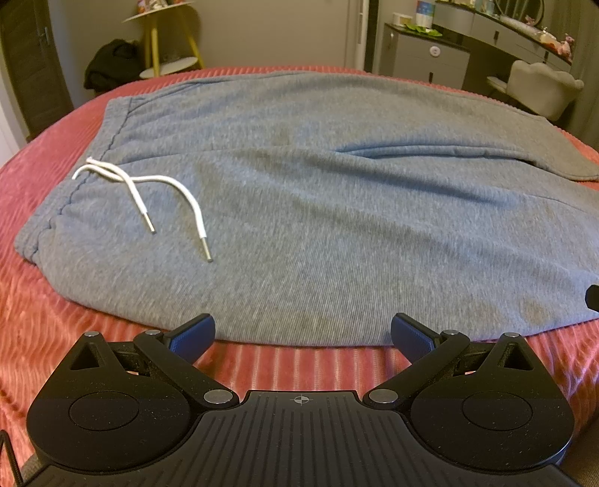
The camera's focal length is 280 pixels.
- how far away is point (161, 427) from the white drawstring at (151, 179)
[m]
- About 0.248 m apart.
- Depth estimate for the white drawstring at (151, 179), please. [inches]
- 9.4 in from the camera.
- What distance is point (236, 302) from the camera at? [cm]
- 17.3 cm or so.
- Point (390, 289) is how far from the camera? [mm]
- I'd estimate 178 mm.
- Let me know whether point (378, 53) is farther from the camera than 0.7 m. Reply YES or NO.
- YES
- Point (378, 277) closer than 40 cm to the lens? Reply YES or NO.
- YES
